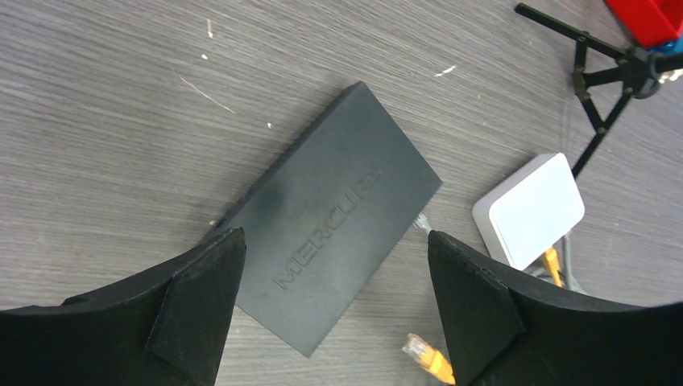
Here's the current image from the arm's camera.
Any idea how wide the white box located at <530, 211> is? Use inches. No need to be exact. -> 3
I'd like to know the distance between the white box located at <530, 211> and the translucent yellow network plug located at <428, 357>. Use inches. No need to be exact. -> 7
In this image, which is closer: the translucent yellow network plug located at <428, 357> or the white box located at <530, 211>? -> translucent yellow network plug
